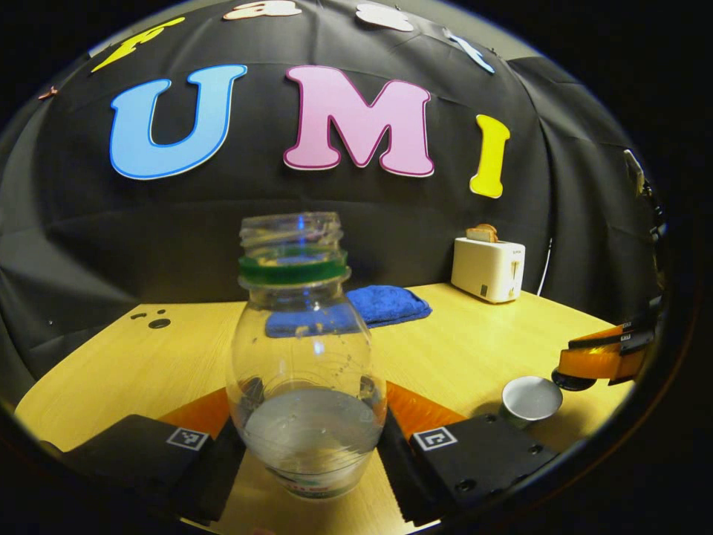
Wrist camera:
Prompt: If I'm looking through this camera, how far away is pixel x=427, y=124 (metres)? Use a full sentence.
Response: The camera is separated from pixel x=427, y=124 by 0.478 meters.

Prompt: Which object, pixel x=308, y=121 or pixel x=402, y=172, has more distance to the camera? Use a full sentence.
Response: Between pixel x=402, y=172 and pixel x=308, y=121, the one that lies farther from the camera is pixel x=402, y=172.

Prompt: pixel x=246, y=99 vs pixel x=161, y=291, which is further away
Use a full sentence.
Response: Of pixel x=246, y=99 and pixel x=161, y=291, the more remote from the camera is pixel x=161, y=291.

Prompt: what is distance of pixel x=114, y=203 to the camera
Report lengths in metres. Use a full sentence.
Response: The camera sees pixel x=114, y=203 at a depth of 0.288 meters.

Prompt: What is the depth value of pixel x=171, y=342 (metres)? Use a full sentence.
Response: From the viewpoint of this photo, pixel x=171, y=342 is 0.295 meters away.

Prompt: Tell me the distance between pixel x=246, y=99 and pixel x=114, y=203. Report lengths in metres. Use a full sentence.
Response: The Euclidean distance from pixel x=246, y=99 to pixel x=114, y=203 measures 0.386 meters.

